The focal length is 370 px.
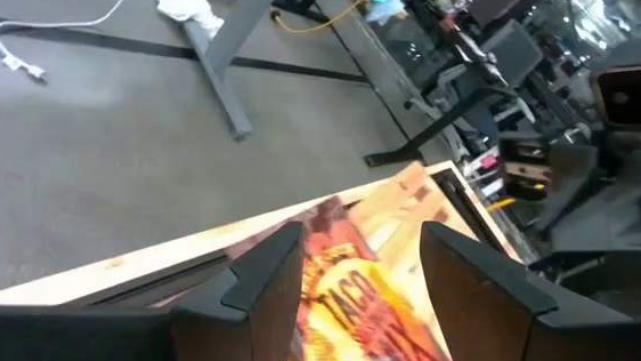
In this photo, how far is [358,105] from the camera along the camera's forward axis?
8.538 ft

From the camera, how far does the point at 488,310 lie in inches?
2.65

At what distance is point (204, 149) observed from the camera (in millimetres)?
1440

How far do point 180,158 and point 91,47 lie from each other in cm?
53.2

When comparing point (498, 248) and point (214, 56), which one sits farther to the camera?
point (214, 56)

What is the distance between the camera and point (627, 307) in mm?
592

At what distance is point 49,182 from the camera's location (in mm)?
998

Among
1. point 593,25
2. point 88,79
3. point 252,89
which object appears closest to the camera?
point 88,79

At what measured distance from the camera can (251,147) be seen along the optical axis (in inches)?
63.89

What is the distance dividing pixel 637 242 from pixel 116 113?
1.399 metres

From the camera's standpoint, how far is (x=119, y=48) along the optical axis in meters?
1.429

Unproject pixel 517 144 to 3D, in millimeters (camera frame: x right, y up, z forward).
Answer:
(157, 29, 295)

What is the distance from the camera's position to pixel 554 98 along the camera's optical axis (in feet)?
10.159

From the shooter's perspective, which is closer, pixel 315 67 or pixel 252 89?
pixel 252 89

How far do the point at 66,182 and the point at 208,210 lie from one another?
16.91 inches

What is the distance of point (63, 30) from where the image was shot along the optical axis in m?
1.301

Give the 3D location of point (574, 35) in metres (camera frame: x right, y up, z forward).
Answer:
(2.150, 1.224, 3.100)

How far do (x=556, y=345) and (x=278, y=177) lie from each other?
1598 mm

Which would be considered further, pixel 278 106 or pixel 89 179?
pixel 278 106

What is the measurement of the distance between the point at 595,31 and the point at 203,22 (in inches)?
123.38

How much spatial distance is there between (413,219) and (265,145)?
1.470 metres

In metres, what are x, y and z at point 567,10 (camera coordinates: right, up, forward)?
(2.067, 1.420, 3.060)

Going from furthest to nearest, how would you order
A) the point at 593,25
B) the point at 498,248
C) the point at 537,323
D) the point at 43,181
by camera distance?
the point at 593,25 → the point at 43,181 → the point at 498,248 → the point at 537,323
